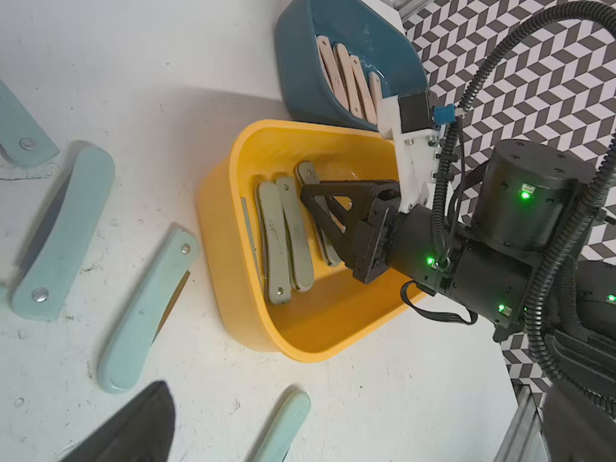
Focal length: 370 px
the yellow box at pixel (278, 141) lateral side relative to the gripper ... left
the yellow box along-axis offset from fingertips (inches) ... 9.2
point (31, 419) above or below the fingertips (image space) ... below
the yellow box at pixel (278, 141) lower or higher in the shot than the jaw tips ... higher
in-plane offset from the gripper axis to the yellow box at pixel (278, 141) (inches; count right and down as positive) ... [-2.1, 1.1]
